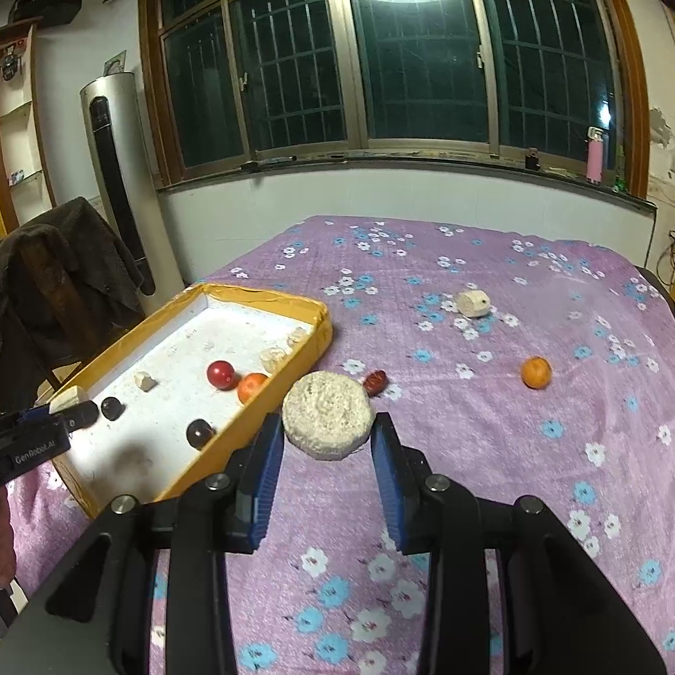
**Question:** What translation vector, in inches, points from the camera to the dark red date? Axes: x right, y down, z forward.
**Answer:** (1.8, 1.4, 11.1)

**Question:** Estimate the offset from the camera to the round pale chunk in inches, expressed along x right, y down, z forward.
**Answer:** (0.0, 1.0, 4.6)

